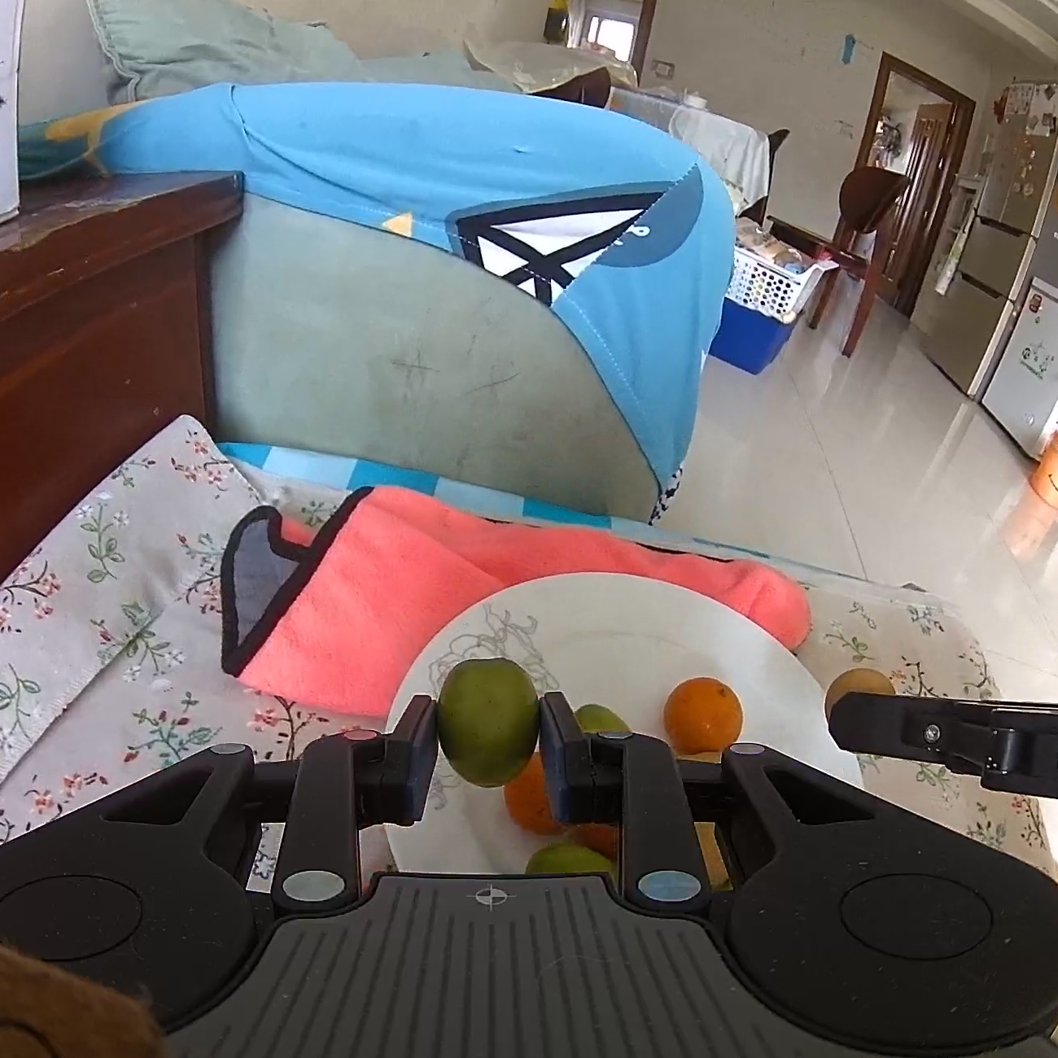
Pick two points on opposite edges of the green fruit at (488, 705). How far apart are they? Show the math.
True size ≈ 3.0 cm
Opposite edges: (488, 659), (488, 786)
Apparent size = 786 - 659 = 127 px
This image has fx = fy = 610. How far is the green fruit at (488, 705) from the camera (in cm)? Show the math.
Distance = focal length · true size / apparent size = 610 · 3.0 / 127 = 14.4 cm
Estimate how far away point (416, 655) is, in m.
0.251
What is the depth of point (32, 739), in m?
0.190
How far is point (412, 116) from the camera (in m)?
0.259
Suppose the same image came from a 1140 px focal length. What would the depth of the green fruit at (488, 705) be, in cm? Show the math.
Distance = focal length · true size / apparent size = 1140 · 3.0 / 127 = 26.9 cm
